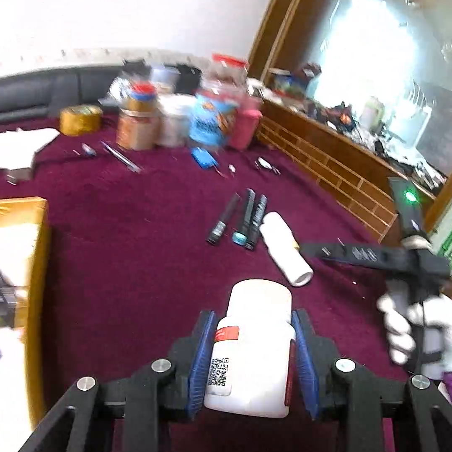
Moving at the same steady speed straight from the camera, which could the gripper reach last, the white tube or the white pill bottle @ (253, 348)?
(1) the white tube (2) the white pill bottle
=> (1)
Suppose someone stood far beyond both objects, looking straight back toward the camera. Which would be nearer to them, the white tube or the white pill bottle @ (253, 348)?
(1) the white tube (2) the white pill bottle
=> (1)
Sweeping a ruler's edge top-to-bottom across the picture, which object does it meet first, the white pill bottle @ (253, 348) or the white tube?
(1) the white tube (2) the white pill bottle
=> (1)
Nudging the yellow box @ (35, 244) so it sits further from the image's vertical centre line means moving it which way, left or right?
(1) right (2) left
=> (2)
